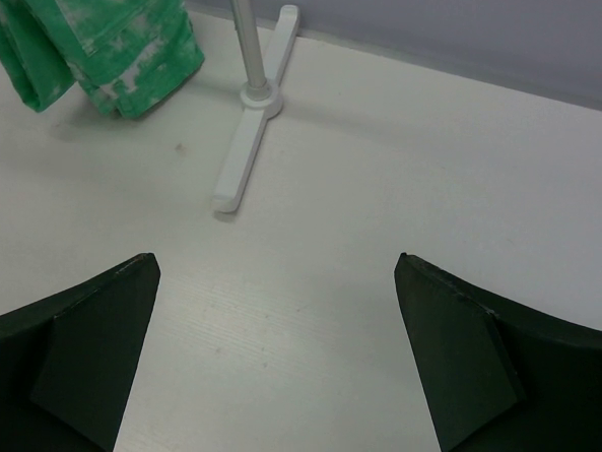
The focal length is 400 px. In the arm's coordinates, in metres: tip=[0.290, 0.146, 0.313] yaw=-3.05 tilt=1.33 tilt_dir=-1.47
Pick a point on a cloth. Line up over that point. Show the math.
Cloth: pixel (107, 27)
Going straight down, the gripper lands at: (286, 360)
Gap right in the image ≈ -0.204 m
Gap up in the image ≈ 0.350 m
Image right, in the arm's axes = (cos(yaw), sin(yaw)) = (cos(-3.05), sin(-3.05)) = (-0.996, -0.091)
Image up, in the arm's axes = (-sin(yaw), cos(yaw)) = (0.091, -0.996)
Move = gap right × image right + gap up × image up = -0.204 × (-0.996, -0.091) + 0.350 × (0.091, -0.996) = (0.235, -0.330) m
Target = tip + move = (0.290, 0.146) + (0.235, -0.330) = (0.525, -0.184) m
Length of the move = √(0.235² + (-0.330)²) = 0.405 m
Already lined up (within 0.02 m)? 0.405 ≥ 0.02, so no
